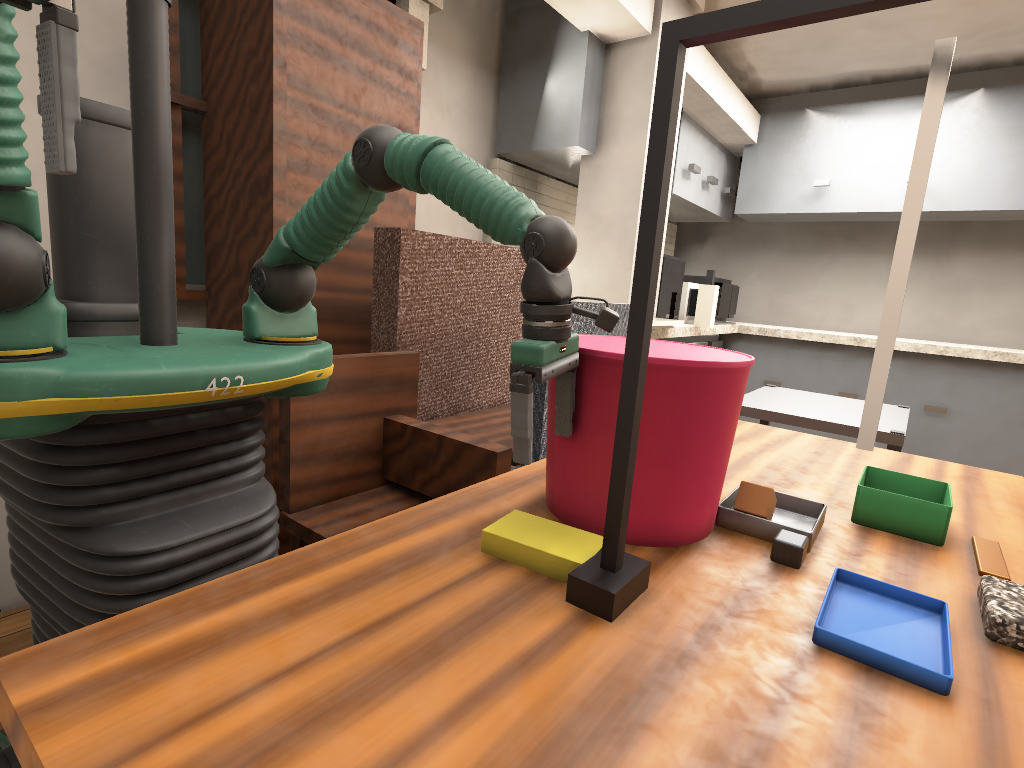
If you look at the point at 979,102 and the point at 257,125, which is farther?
the point at 979,102

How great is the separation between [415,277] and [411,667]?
130.0 cm

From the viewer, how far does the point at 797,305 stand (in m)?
4.67

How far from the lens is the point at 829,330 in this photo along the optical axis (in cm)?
454.6

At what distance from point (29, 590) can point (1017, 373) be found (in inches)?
180.80

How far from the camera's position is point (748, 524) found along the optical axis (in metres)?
0.86

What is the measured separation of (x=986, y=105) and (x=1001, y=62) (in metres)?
0.28

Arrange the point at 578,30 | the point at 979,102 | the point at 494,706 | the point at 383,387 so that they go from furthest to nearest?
the point at 979,102
the point at 578,30
the point at 383,387
the point at 494,706

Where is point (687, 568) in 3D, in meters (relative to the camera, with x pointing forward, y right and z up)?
(0.741, 0.239, -0.251)

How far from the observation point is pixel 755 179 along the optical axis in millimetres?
4220

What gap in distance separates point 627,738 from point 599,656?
10.0cm

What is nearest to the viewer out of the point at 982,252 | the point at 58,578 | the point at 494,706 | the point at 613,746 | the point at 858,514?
the point at 613,746

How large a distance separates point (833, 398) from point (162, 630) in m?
2.34

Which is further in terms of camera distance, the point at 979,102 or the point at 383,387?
the point at 979,102

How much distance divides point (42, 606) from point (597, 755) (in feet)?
2.84

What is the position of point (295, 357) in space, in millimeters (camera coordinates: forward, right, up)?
(891, -354, 43)

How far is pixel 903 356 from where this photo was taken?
3.67 m

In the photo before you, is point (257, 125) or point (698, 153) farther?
point (698, 153)

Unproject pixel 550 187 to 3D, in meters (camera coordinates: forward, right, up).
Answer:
(3.371, 0.238, 1.215)

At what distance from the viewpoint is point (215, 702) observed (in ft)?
1.48

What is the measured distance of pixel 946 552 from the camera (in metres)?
0.86

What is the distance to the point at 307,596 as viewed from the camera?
0.61 m

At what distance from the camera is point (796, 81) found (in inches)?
154.22
